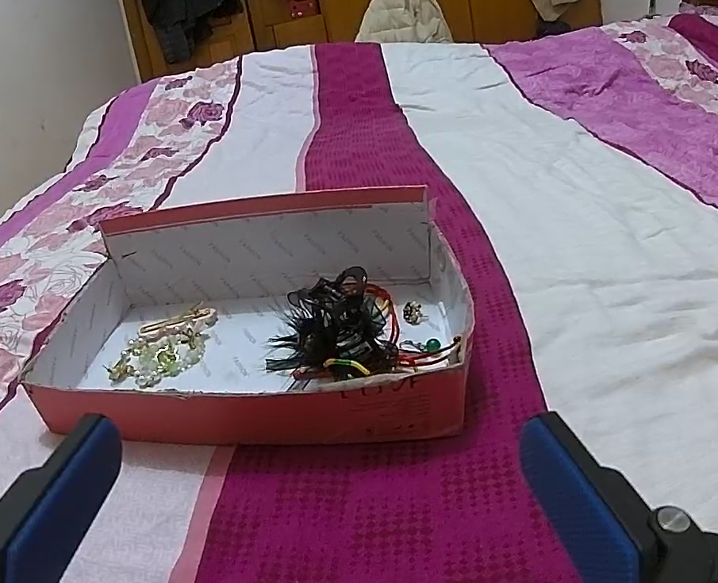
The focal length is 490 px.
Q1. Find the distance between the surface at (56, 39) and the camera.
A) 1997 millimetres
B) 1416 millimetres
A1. A) 1997 millimetres

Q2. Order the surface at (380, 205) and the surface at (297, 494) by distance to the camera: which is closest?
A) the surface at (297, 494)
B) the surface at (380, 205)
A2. A) the surface at (297, 494)

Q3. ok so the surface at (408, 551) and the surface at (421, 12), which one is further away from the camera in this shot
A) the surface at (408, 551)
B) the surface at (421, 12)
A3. B) the surface at (421, 12)

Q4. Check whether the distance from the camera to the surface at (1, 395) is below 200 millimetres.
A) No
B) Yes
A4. A) No

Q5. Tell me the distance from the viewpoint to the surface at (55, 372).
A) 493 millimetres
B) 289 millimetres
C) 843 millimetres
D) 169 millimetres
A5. B) 289 millimetres

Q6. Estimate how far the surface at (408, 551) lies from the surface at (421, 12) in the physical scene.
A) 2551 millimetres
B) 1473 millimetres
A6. A) 2551 millimetres

